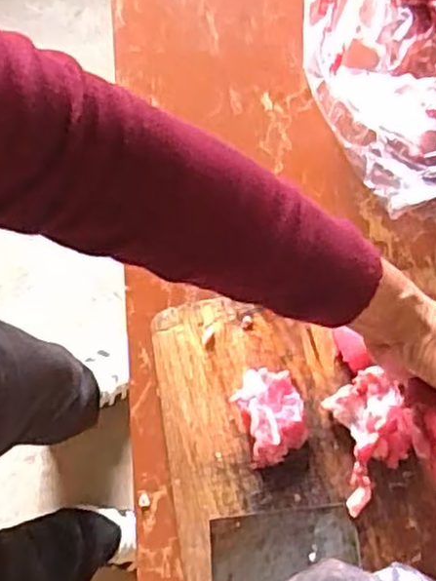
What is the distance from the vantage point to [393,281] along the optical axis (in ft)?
1.278

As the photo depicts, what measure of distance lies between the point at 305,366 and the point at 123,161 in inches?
10.49

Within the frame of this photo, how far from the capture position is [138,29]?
607 millimetres

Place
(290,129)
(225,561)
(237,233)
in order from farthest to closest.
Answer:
(290,129) > (225,561) > (237,233)

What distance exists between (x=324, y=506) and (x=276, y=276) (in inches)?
8.38

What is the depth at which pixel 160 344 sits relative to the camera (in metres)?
0.525

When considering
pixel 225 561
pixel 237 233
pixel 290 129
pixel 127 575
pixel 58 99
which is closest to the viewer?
pixel 58 99

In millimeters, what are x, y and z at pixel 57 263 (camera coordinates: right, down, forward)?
(-271, -47, 1203)

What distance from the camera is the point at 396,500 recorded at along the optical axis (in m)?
0.488

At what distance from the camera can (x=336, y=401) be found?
1.604 feet

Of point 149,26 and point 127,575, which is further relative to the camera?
point 127,575

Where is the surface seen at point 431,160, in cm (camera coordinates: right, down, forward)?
(15.5, -9.4, 48.1)

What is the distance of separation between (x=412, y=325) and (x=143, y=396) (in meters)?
0.231

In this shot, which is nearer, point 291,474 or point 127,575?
point 291,474

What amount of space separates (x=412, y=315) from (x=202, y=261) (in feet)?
0.437

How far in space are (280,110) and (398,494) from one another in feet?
1.050

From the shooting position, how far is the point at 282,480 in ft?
1.640

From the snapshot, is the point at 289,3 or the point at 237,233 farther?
the point at 289,3

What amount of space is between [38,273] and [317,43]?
785 millimetres

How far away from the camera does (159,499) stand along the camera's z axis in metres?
0.523

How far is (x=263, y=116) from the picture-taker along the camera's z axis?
577 millimetres

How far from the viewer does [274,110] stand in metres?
0.575

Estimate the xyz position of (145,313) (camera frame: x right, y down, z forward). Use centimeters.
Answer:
(-5.6, 1.7, 54.9)
